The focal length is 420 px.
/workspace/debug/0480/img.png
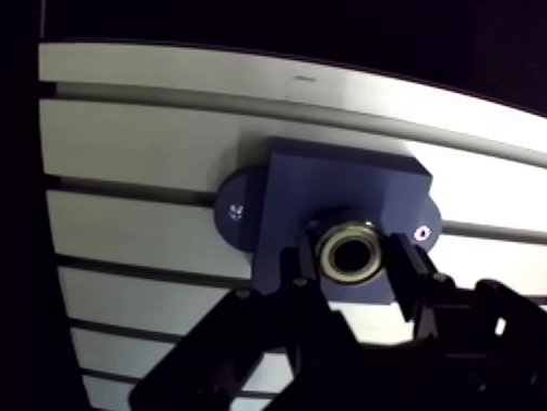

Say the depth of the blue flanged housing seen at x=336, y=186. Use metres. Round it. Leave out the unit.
0.18
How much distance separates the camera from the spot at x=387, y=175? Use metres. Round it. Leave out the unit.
0.18
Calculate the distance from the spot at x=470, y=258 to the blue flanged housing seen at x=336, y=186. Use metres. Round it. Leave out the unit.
0.11
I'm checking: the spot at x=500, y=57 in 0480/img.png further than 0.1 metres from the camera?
yes
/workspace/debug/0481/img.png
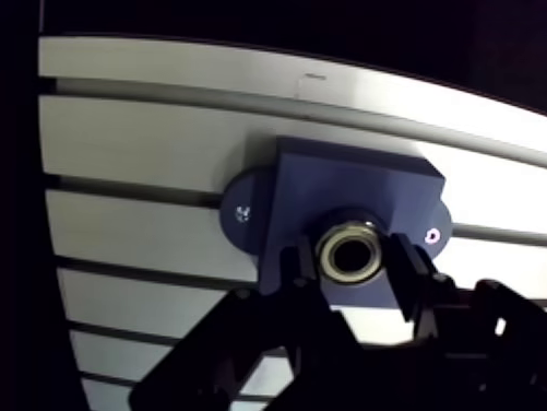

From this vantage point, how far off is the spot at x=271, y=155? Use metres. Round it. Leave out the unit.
0.19
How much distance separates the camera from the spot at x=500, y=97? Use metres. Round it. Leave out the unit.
0.19
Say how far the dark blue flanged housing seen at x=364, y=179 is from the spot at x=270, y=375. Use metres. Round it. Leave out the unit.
0.16
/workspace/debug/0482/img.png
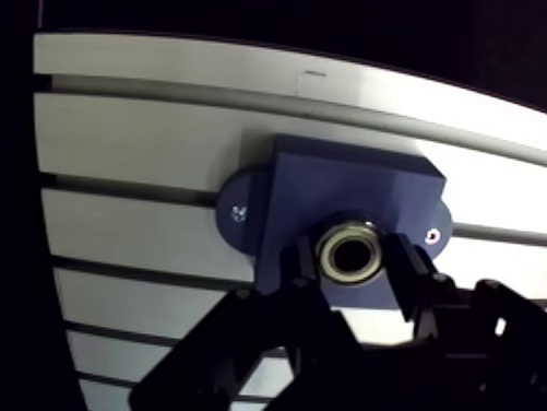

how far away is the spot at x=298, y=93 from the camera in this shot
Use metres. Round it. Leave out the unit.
0.18
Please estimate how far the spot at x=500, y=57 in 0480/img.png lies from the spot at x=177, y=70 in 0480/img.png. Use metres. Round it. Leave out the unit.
0.16
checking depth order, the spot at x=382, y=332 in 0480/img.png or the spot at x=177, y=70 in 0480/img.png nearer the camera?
spot at x=177, y=70 in 0480/img.png
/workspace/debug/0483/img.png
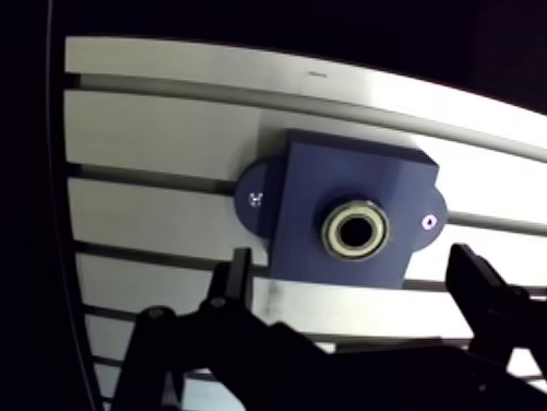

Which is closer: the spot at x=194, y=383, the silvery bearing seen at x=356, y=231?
silvery bearing seen at x=356, y=231
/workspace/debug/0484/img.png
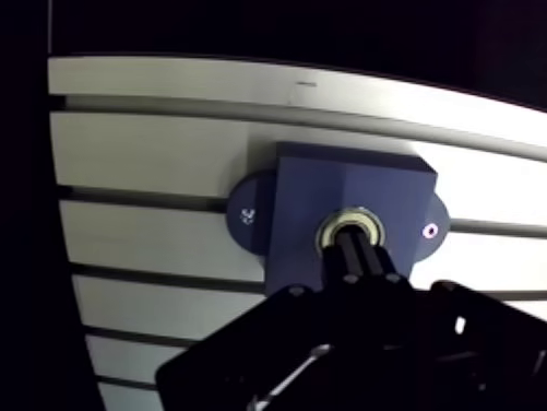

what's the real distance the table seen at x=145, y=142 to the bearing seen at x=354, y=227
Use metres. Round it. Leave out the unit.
0.11
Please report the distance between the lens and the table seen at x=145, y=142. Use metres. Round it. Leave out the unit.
0.20
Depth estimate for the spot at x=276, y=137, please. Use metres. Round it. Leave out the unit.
0.20
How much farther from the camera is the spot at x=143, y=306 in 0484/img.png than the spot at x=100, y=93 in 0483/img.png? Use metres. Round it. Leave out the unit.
0.05
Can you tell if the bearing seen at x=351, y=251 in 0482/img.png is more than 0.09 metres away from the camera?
yes
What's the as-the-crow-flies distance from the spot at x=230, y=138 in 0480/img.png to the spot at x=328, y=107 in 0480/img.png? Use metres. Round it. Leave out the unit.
0.05
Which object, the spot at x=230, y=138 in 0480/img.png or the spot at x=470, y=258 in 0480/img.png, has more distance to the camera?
spot at x=470, y=258 in 0480/img.png
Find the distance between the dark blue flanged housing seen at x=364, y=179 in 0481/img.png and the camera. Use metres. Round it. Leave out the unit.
0.17
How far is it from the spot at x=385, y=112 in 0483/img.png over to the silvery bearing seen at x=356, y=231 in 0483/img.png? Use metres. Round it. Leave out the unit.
0.06
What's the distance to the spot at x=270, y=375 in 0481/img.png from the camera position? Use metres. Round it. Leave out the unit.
0.26
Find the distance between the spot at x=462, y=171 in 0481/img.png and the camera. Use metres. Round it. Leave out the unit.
0.20
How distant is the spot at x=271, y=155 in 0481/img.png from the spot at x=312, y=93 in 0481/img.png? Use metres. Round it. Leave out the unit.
0.03
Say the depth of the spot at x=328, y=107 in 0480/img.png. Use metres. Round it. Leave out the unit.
0.20
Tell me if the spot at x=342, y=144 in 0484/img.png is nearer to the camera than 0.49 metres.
yes
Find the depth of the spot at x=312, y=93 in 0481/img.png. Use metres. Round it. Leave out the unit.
0.18
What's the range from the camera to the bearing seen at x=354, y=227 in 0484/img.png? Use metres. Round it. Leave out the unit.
0.18
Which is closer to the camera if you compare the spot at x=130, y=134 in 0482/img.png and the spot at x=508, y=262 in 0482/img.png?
spot at x=130, y=134 in 0482/img.png
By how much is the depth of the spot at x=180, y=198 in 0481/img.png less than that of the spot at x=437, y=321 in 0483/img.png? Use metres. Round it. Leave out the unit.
0.06
